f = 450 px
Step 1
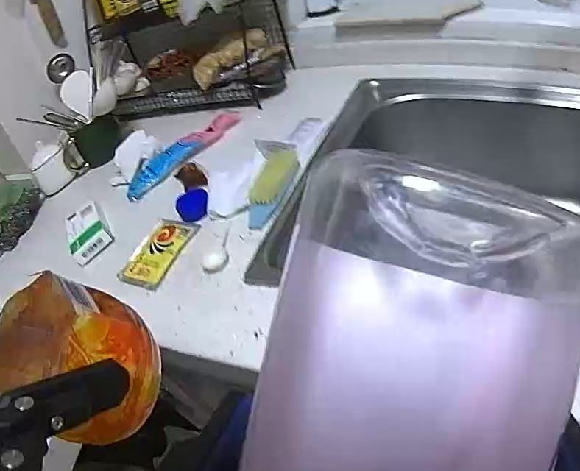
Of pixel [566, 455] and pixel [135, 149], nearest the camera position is pixel [566, 455].
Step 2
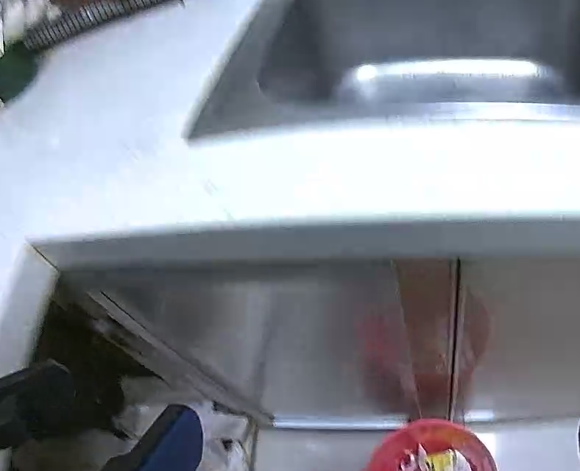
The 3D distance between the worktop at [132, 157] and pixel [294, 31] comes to 10.2 in.
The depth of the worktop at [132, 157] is 14.9 in.
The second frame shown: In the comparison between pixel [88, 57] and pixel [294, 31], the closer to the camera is pixel [294, 31].
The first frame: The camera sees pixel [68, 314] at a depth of 5.9 in.
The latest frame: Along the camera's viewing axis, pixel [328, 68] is 24.6 in out.
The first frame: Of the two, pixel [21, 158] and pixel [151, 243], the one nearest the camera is pixel [151, 243].
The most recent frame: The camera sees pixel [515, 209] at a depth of 9.4 in.
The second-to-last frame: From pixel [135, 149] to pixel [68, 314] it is 21.4 in.
